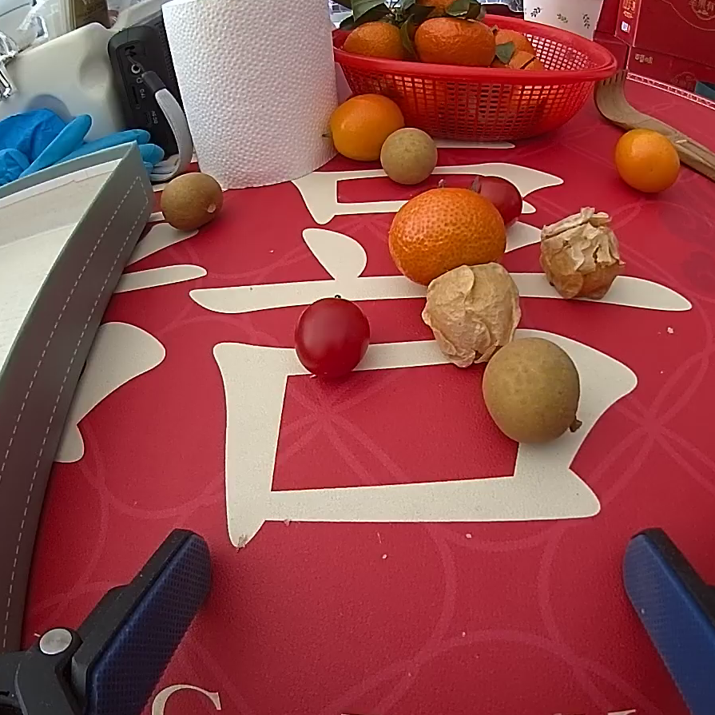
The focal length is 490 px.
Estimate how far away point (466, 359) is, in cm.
14.0
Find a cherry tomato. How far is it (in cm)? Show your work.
Location: (331, 335)
Edges: (303, 364), (359, 308)
Apparent size = sqrt((359 - 303)^2 + (364 - 308)^2) = 79 px
Actual size: about 2.2 cm
Distance = focal length * actual size / apparent size = 490 * 2.2 / 79 = 13.6 cm
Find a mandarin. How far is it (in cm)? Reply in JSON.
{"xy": [447, 227], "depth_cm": 13.9}
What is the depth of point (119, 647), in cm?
6.5
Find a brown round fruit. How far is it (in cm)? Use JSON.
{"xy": [189, 198], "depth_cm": 17.6}
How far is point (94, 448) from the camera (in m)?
0.129
